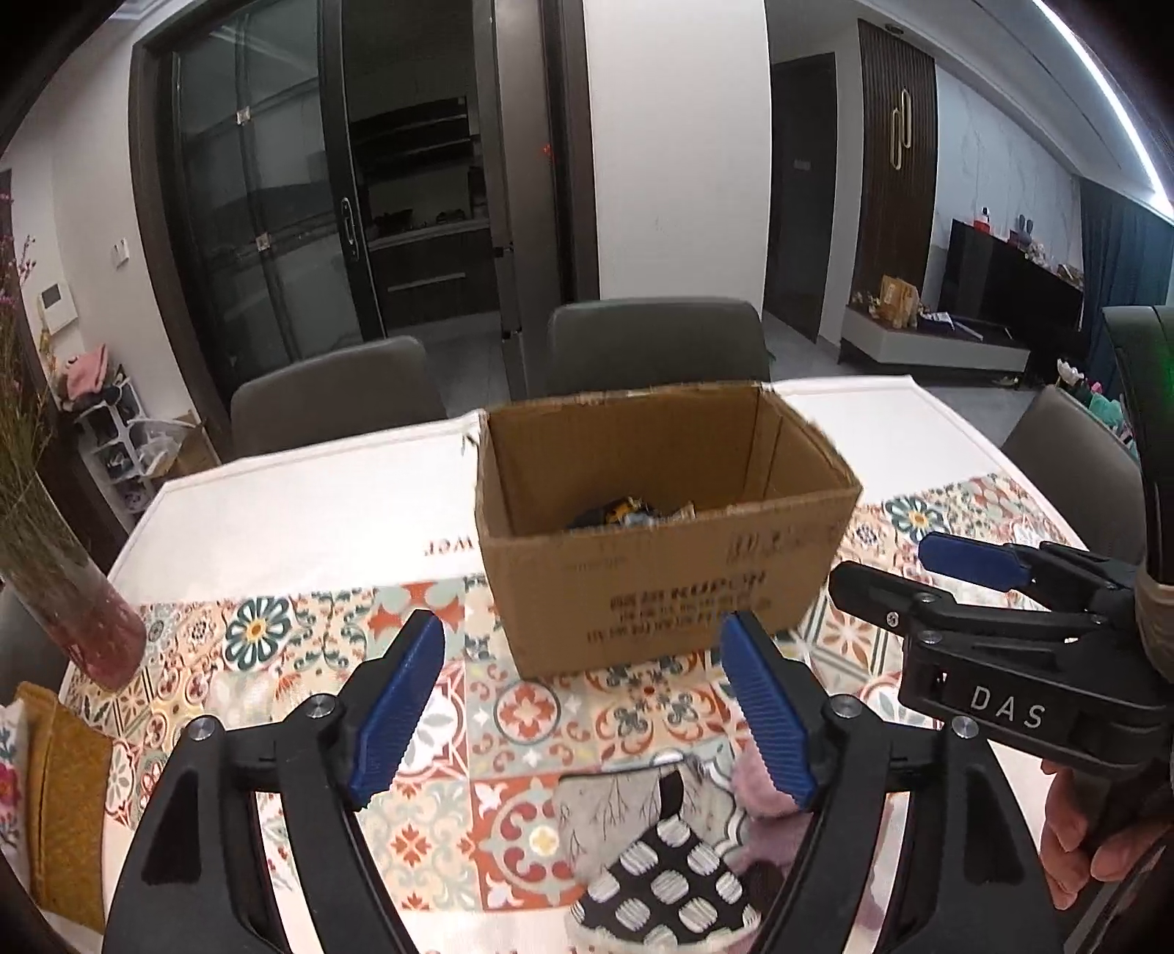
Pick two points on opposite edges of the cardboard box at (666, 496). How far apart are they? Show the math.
Real size ≈ 20.2 cm
Opposite edges: (651, 391), (690, 650)
Size in the image = √((690 − 651)² + (650 − 391)²) = 262 px
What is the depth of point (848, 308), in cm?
218.8
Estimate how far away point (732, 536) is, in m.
0.242
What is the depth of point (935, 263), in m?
1.994
